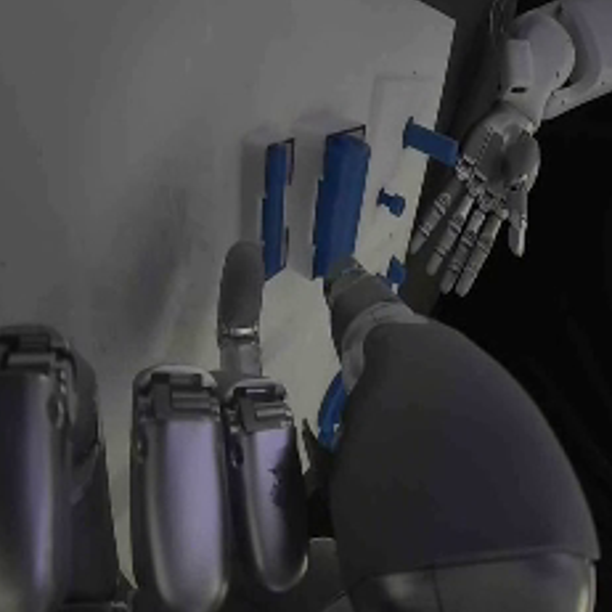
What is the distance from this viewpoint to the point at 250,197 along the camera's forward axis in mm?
158

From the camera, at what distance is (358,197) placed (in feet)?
0.591

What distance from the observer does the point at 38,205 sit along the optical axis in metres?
0.084

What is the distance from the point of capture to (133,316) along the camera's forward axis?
127 mm

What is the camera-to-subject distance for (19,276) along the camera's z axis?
0.085 metres

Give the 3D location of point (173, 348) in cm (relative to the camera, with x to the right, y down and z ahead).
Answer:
(-5.8, 1.5, 15.1)

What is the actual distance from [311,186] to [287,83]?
41mm

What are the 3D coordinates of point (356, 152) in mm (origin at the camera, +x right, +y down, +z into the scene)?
(24, -60, 167)

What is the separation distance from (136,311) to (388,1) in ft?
0.671

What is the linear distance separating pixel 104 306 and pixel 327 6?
0.147 m

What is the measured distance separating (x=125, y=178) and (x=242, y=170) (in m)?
0.055

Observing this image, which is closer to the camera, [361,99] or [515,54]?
[361,99]

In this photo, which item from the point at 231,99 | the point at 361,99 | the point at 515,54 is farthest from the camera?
the point at 515,54

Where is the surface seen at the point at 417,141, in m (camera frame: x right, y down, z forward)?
(0.087, -0.104, 0.263)

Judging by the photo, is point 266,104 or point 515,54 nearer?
point 266,104

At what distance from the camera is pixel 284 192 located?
0.161 m

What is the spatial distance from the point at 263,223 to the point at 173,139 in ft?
0.177

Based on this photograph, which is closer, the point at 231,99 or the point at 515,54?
the point at 231,99

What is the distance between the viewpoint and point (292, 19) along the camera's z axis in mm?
139

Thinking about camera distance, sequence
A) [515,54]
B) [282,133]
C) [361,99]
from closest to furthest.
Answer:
[282,133] → [361,99] → [515,54]

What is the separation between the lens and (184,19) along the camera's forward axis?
10.1cm

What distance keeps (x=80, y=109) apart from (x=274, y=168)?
77mm

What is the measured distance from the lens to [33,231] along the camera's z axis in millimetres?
85
